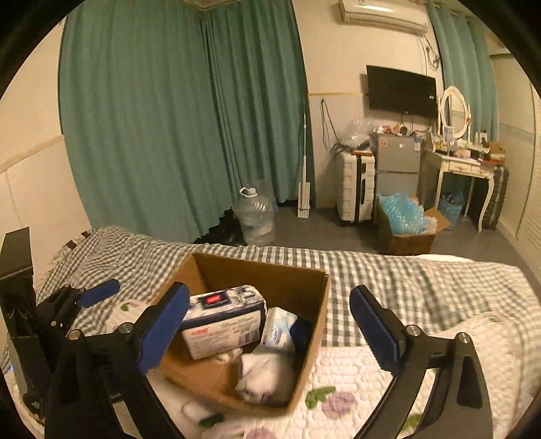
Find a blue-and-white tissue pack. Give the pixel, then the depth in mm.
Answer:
(223, 321), 224 mm

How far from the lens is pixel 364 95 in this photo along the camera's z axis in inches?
56.51

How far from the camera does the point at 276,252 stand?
46.4 centimetres

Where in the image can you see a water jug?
(253, 215)

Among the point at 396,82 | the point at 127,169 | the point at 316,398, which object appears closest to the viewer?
the point at 316,398

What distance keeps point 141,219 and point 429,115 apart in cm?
244.4

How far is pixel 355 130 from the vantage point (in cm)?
147.2

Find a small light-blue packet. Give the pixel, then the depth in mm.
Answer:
(279,329), 239 mm

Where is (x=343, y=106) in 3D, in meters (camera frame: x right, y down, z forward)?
(0.647, -1.066, 1.551)

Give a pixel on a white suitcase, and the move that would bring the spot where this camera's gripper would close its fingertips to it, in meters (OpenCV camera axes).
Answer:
[355, 185], offset (0.658, -0.357, 1.373)

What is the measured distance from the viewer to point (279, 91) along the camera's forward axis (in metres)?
1.67

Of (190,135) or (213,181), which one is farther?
(213,181)

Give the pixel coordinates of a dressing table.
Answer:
(462,168)

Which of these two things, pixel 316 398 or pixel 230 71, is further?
pixel 230 71

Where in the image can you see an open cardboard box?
(318, 304)

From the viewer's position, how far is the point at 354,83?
1.41 meters

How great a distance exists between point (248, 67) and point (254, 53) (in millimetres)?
166

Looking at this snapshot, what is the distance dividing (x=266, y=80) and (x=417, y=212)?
1674mm

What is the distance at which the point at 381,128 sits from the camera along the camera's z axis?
1380 mm

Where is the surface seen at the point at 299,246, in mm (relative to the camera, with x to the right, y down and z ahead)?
(224, 151, 1600)

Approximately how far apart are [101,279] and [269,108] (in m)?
1.88

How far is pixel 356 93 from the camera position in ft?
4.76

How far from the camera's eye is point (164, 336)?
0.251 feet
